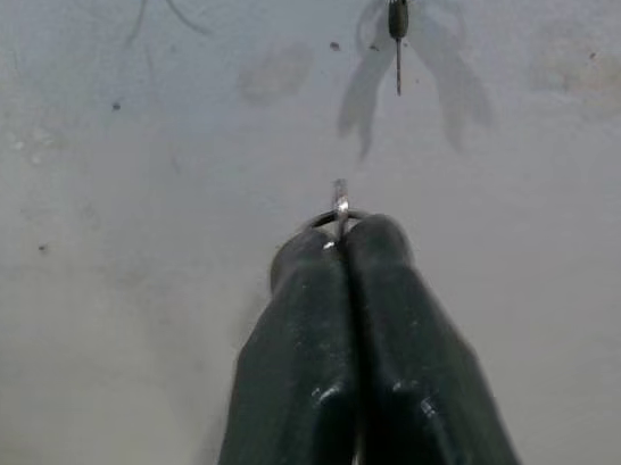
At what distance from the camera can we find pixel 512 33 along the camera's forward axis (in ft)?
1.215

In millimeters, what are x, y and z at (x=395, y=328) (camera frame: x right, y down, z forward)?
(12, 13, 64)

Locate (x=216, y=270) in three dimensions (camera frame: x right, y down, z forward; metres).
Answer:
(-0.119, 0.047, 0.584)

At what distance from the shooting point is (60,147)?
0.553m

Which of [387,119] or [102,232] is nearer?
[387,119]

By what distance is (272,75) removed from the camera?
1.440 ft

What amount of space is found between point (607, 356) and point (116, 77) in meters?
0.610

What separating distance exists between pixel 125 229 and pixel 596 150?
52.8cm

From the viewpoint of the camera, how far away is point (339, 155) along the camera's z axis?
1.510 ft

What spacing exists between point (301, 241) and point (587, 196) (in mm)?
421

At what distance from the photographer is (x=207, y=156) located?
1.648ft

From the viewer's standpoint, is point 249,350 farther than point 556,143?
No

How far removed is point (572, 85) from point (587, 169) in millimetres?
78

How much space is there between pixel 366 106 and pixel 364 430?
39.7 centimetres

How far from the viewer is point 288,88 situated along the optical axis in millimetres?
441

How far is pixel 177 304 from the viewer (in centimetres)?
63.6

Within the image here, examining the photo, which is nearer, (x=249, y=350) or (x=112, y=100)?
(x=249, y=350)

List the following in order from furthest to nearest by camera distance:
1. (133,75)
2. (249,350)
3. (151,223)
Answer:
(151,223) → (133,75) → (249,350)

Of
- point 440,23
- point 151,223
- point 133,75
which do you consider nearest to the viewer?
point 440,23

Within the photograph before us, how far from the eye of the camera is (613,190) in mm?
412

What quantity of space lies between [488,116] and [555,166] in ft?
0.254

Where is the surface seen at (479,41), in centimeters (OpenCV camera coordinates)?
(14.0, -15.9, 37.9)

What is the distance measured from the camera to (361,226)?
9.5 cm
